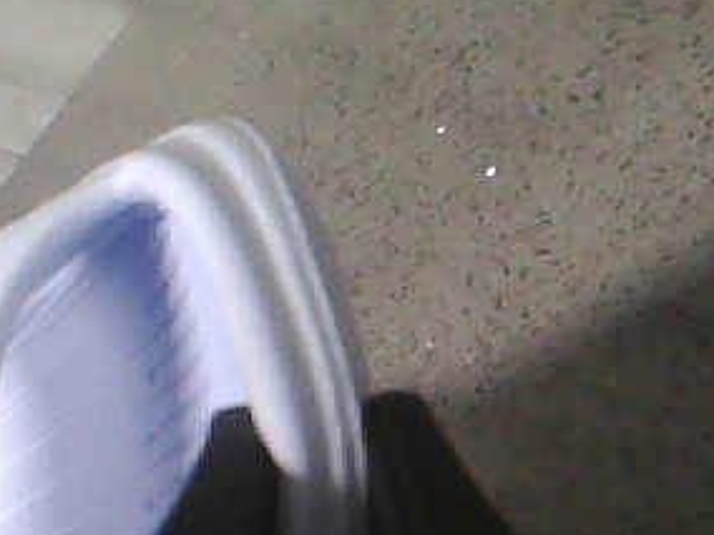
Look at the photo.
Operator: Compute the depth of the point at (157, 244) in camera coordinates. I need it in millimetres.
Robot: The depth is 162 mm.
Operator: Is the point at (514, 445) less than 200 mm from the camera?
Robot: No.
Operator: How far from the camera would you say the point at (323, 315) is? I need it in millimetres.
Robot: It's about 114 mm away.
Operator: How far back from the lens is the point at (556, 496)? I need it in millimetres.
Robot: The camera is 350 mm from the point at (556, 496).
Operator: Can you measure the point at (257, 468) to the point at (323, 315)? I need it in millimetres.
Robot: It comes to 19 mm.
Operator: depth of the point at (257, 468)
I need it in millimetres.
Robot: Approximately 100 mm.
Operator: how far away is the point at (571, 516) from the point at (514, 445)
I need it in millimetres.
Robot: Around 32 mm.
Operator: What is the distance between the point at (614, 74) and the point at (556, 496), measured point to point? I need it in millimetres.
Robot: approx 125 mm
